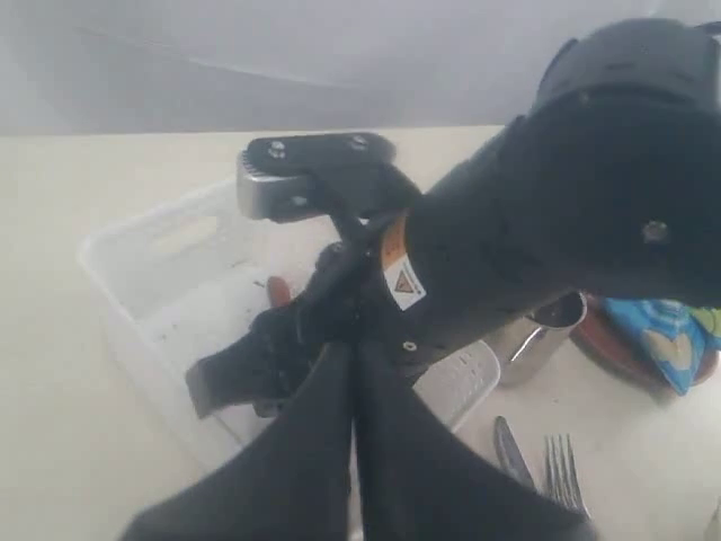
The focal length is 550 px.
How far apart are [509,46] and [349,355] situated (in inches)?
38.10

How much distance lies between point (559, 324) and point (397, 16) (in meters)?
0.630

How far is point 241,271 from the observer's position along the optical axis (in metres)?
0.471

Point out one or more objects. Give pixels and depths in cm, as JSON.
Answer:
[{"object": "brown plate", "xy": [613, 348], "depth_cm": 48.7}, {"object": "blue bag", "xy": [664, 339], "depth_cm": 46.2}]

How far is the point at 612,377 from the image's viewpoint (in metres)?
0.480

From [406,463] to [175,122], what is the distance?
0.884 m

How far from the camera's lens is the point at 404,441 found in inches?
3.02

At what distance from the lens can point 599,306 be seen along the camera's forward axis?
0.512m

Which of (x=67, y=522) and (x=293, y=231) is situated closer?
(x=67, y=522)

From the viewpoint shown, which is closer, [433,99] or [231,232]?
[231,232]

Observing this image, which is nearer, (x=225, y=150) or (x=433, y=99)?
(x=225, y=150)

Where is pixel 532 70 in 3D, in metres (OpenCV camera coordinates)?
(0.315, -0.319, 1.014)

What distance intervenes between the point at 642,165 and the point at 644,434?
38.8 centimetres

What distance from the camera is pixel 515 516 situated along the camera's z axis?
5.6 cm

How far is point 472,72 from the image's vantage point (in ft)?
3.233

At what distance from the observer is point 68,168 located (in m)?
0.514

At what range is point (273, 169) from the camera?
0.216 m

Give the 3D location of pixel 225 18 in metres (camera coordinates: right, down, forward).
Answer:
(-0.187, -0.320, 0.786)
